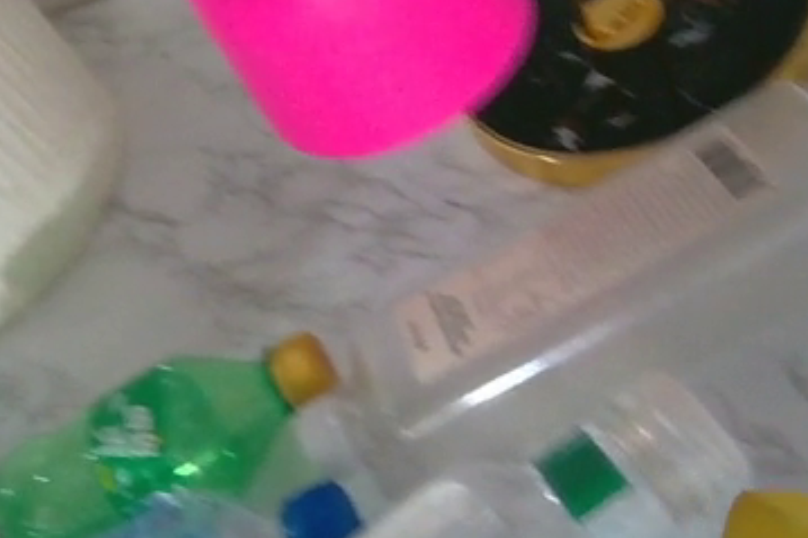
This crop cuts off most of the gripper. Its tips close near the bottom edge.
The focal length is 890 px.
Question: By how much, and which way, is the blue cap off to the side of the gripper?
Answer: Right 0.5 inches

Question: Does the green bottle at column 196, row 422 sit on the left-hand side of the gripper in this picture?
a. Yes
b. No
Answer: a. Yes

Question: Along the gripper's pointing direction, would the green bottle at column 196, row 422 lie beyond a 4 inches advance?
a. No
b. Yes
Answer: b. Yes

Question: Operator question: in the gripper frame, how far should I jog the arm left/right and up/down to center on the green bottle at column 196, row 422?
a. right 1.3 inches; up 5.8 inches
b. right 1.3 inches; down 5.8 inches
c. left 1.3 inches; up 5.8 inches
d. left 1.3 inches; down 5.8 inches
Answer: d. left 1.3 inches; down 5.8 inches

